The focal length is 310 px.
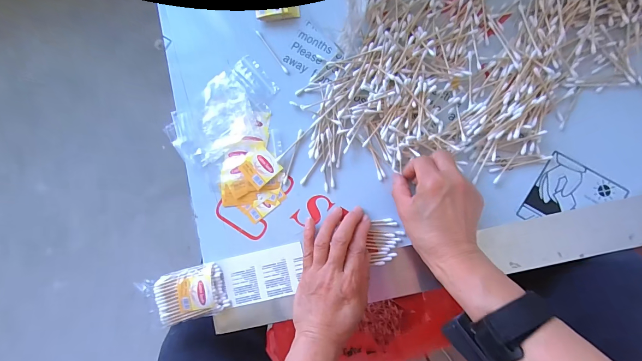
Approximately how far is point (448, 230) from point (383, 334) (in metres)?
0.601

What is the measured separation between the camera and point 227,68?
408 millimetres

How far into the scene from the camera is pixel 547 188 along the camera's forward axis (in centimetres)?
36.3

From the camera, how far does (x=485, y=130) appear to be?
0.362 metres

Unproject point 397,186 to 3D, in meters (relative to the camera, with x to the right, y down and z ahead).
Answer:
(0.087, 0.007, 0.355)

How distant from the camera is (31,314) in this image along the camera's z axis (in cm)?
89.9

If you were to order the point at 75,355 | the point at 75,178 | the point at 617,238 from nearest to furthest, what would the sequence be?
the point at 617,238, the point at 75,178, the point at 75,355

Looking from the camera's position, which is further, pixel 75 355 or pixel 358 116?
pixel 75 355

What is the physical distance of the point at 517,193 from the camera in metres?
0.366

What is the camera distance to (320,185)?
383 millimetres

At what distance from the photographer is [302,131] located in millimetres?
390

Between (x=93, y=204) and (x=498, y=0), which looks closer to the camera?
(x=498, y=0)

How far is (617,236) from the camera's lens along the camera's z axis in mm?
355

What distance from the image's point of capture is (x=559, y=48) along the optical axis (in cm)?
36.8

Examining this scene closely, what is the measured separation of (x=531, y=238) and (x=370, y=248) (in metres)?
0.187

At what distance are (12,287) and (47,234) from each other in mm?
191

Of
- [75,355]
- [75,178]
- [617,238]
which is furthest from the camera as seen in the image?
[75,355]

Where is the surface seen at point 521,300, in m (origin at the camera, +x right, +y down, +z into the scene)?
(0.163, 0.097, 0.251)

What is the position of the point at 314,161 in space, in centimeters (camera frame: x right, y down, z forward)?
(-0.8, -2.3, 38.0)

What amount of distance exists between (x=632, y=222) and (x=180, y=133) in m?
0.554

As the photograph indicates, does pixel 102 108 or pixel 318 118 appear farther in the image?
pixel 102 108

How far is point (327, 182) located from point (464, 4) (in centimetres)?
27.7

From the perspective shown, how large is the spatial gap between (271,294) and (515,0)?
0.469 meters
